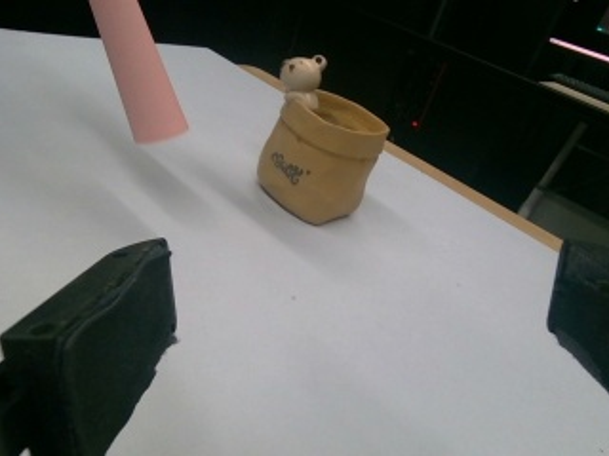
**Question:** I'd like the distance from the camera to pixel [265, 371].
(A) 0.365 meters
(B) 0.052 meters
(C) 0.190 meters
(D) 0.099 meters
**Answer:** C

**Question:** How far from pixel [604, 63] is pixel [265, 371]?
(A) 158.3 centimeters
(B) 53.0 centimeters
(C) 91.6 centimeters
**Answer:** A

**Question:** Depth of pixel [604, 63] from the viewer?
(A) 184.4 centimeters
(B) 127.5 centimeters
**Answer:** B

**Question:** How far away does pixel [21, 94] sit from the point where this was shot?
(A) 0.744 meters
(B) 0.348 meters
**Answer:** B

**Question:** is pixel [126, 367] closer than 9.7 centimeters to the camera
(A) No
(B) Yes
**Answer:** B

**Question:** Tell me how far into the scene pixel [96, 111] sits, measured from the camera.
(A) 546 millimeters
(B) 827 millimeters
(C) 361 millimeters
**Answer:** C

